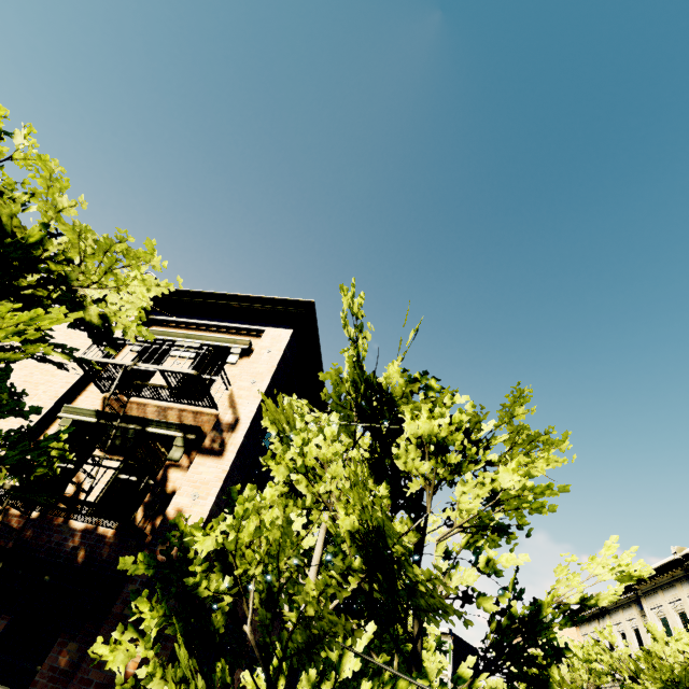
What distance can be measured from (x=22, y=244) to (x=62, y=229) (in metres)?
0.53

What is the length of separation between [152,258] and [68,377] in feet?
21.5

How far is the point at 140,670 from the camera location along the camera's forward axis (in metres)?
3.41

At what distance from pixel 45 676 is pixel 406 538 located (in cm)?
581

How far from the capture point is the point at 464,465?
490 centimetres

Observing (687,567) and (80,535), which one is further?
(687,567)

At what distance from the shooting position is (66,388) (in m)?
9.05

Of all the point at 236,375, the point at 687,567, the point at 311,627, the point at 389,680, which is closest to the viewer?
the point at 311,627

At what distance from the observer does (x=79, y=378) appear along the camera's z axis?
929 centimetres

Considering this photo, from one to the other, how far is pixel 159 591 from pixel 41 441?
8.01ft

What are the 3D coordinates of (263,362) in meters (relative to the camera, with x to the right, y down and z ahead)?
(-2.22, 0.49, 9.42)

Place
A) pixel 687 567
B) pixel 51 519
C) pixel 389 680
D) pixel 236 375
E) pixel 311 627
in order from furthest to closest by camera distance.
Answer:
pixel 687 567 → pixel 236 375 → pixel 51 519 → pixel 389 680 → pixel 311 627

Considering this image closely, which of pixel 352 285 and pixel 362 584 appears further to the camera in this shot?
pixel 352 285

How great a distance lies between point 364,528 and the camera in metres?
4.73

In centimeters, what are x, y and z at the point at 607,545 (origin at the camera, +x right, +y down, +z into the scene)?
(374, 285, 489)

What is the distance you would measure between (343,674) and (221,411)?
17.9 feet

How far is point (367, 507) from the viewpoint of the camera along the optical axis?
184 inches

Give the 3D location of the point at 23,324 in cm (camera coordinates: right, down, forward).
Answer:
(-326, -20, 349)

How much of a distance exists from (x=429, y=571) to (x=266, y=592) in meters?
1.99

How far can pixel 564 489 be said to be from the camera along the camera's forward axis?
391cm

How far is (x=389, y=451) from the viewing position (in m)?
6.11

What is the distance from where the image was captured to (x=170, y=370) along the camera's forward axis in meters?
7.75

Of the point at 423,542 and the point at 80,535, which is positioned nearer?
the point at 423,542
